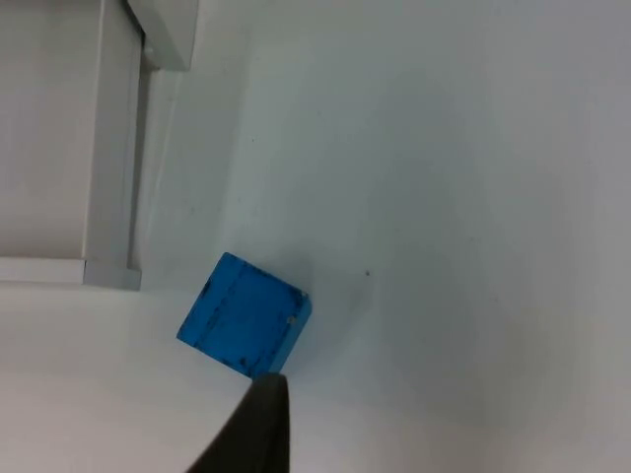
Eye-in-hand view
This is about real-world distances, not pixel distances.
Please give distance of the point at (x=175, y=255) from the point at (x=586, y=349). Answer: approx. 9.3 inches
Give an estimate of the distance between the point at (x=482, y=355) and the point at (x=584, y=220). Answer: approx. 3.9 inches
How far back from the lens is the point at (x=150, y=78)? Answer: approx. 15.1 inches
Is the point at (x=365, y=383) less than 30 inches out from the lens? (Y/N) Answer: Y
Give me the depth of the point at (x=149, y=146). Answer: approx. 14.7 inches
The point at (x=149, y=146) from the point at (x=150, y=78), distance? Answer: approx. 1.8 inches
